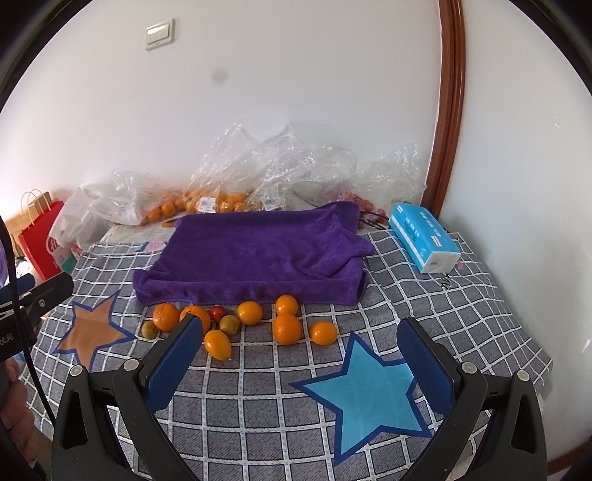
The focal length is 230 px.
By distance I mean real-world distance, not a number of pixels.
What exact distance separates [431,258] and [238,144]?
0.465 m

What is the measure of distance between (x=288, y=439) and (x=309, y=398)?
0.174 feet

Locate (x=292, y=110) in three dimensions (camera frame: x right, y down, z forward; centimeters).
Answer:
(-2.0, -35.3, 49.1)

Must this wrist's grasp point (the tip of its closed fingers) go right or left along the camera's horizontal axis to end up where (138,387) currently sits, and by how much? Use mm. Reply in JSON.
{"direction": "left", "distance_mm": 56}

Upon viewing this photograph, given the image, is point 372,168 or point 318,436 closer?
point 318,436

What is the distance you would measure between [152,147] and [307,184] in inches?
18.14

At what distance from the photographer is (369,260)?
40.6 cm

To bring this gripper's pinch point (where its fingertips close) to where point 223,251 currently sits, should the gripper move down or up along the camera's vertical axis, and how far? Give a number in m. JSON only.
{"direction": "up", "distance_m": 0.038}

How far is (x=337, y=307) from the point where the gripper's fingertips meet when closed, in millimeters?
204

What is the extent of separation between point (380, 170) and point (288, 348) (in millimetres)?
475

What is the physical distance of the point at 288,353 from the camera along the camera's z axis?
261 mm

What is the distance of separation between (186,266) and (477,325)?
0.502 metres

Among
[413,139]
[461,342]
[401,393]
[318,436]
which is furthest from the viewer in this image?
[413,139]

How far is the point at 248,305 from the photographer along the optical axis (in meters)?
0.289

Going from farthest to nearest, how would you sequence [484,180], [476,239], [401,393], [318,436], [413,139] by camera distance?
[413,139] → [476,239] → [484,180] → [401,393] → [318,436]

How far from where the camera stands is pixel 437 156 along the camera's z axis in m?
0.544

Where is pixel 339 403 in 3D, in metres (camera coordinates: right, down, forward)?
(0.043, 0.165, 0.206)

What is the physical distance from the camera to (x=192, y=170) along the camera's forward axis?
55.6cm

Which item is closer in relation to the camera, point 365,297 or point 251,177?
point 365,297

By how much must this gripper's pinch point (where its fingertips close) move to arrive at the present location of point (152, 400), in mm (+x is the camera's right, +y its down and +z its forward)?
(-53, 15, -75)

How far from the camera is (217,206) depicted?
1.643 feet

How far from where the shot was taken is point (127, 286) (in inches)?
12.87

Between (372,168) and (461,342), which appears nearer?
(461,342)

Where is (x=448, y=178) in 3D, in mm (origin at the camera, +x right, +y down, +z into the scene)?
(446, -222, 556)

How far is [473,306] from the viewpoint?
11.85 inches

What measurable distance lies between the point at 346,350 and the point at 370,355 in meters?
0.031

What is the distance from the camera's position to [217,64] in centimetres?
39.4
